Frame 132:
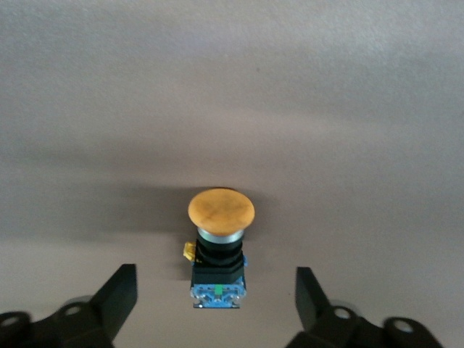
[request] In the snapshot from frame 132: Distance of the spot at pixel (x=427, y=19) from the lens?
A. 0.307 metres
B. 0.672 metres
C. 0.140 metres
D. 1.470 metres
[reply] C
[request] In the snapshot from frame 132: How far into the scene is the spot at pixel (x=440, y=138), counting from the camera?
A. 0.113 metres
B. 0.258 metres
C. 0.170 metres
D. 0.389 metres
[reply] C
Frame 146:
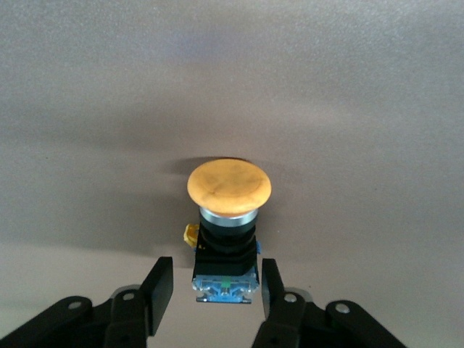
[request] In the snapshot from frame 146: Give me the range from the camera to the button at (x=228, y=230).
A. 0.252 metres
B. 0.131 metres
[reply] B
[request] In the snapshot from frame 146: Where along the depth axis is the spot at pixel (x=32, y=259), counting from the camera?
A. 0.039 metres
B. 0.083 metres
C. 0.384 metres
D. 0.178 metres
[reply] D
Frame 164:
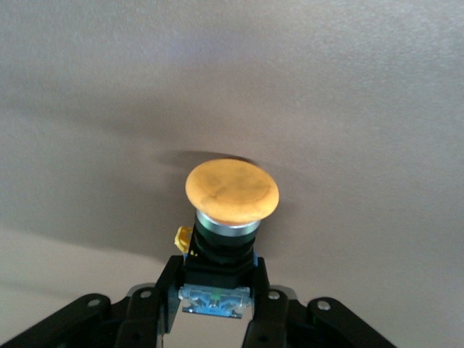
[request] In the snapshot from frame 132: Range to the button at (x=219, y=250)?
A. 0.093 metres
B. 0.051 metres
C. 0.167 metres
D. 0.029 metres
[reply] C
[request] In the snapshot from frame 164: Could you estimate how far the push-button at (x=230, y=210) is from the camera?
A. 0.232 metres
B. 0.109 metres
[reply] B
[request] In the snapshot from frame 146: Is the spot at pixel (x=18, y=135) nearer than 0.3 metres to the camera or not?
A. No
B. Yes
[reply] B
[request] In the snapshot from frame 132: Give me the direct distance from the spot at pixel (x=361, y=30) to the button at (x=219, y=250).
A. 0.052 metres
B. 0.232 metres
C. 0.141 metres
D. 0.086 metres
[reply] C
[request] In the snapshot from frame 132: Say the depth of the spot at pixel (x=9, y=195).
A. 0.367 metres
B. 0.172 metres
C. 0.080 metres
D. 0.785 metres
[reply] B
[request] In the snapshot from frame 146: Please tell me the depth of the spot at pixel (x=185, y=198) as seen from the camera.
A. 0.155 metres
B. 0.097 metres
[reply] A
